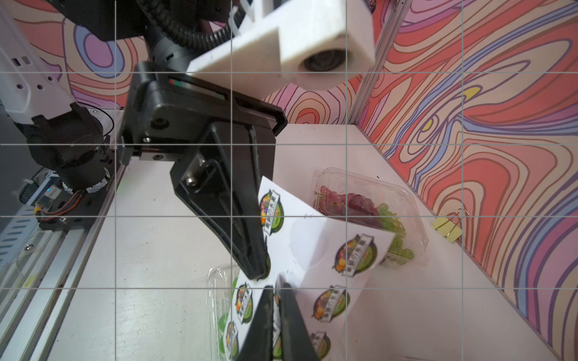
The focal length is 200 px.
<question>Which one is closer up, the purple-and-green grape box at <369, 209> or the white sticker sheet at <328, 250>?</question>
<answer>white sticker sheet</answer>
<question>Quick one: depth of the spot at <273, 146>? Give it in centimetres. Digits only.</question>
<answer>13.8</answer>
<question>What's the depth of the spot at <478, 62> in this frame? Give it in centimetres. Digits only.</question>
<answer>44.3</answer>
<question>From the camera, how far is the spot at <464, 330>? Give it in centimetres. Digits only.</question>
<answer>33.0</answer>
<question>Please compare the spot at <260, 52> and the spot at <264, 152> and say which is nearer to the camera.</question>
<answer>spot at <260, 52></answer>
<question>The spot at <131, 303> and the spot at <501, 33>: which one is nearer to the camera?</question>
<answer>spot at <131, 303></answer>
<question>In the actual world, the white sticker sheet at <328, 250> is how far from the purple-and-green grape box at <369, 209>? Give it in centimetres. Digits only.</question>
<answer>34.8</answer>
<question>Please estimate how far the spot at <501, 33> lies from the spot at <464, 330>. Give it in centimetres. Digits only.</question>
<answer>52.9</answer>
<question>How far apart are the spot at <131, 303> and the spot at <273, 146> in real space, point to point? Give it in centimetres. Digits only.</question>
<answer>30.8</answer>
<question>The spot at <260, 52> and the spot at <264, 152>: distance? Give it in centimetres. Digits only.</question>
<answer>5.2</answer>
